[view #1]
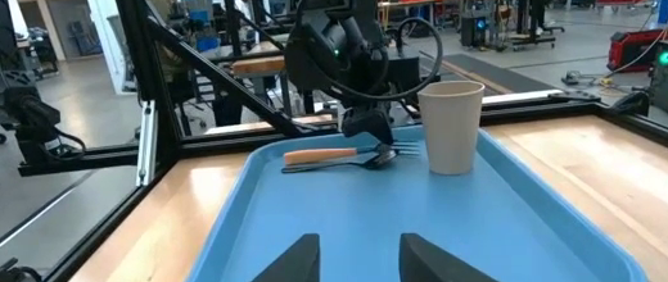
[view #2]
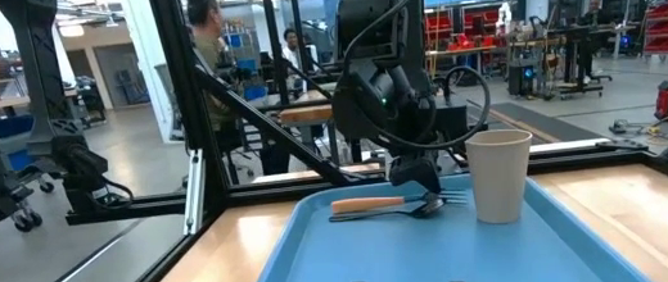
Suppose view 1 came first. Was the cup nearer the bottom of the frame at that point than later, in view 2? no
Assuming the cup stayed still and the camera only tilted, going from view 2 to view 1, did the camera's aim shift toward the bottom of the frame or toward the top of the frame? toward the bottom of the frame
